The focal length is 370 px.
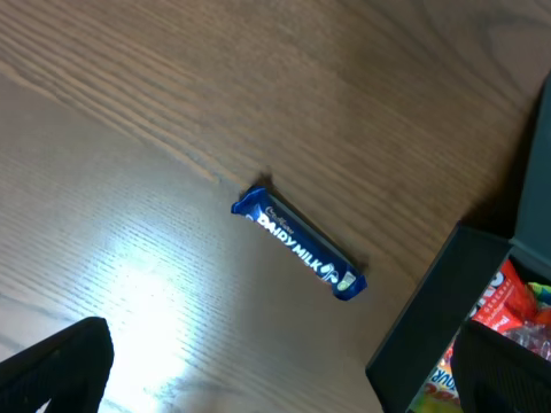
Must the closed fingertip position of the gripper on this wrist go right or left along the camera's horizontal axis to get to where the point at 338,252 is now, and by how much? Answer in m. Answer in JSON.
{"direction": "right", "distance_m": 0.060}

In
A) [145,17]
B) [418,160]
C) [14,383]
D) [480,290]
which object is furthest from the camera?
[418,160]

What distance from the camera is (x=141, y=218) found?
355 mm

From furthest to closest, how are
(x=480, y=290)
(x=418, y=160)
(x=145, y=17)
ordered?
(x=418, y=160)
(x=145, y=17)
(x=480, y=290)

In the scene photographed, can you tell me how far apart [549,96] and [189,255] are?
376mm

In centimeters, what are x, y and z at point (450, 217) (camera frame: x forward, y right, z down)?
(37.0, 17.5, 1.1)

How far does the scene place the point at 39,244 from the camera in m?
0.353

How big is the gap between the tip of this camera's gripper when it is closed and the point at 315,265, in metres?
0.250

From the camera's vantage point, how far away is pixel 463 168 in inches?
14.33

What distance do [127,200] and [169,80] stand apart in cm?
11.7

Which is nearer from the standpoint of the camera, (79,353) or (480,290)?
(79,353)

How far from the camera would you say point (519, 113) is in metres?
0.360

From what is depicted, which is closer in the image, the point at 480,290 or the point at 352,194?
the point at 480,290

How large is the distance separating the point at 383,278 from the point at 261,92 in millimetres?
218

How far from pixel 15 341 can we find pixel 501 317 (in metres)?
0.455

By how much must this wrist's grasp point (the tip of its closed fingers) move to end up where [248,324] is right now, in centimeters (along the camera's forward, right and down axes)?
(28.0, -2.7, 8.4)

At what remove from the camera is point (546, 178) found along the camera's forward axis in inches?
12.53

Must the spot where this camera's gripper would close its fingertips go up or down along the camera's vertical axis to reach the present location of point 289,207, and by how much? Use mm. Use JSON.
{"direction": "up", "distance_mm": 33}

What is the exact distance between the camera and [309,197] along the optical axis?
1.182 ft

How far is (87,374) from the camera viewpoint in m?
0.085

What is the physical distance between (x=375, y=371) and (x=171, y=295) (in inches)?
8.62

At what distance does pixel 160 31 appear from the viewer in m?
0.333

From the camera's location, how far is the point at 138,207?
35.3cm

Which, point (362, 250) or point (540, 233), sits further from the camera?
point (362, 250)

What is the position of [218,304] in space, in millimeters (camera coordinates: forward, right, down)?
(371, -56, 97)

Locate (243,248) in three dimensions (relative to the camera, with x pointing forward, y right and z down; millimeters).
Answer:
(364, -31, 41)

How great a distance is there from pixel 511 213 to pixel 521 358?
14.14 inches
